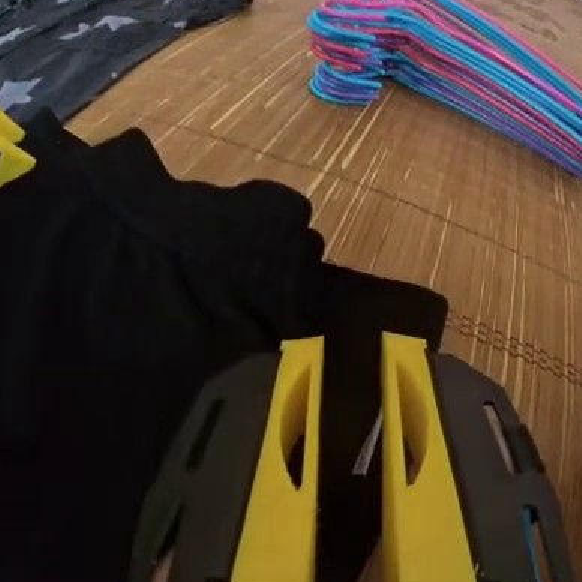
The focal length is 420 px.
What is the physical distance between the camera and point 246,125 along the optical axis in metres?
0.309

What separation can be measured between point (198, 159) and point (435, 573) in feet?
0.903

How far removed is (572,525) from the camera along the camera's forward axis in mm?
154

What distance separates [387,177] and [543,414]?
18.6cm

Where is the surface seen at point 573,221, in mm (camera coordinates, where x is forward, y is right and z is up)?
(291, 225, 63)

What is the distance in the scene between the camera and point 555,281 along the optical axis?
24.9cm

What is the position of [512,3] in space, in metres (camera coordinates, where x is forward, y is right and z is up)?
(0.712, 0.440, 0.633)

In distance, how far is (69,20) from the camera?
0.445m

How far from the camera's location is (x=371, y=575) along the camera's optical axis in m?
0.140

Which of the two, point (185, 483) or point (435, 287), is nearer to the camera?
point (185, 483)

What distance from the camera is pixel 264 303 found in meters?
0.173

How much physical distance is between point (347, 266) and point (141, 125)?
7.65 inches

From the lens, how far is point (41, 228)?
0.599 ft

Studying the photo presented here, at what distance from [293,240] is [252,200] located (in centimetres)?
2.8

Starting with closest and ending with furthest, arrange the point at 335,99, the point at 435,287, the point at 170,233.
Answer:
the point at 170,233 < the point at 435,287 < the point at 335,99

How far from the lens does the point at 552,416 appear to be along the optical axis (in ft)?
0.623

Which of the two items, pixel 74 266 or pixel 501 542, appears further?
pixel 74 266

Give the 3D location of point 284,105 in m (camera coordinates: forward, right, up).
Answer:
(0.331, -0.008, 0.151)

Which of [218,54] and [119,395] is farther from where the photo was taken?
[218,54]

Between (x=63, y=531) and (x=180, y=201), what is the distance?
5.91 inches

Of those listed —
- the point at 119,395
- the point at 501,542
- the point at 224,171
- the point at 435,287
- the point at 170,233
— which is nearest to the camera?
the point at 501,542

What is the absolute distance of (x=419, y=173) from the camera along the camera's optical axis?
29.5 cm

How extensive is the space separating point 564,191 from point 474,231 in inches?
5.28
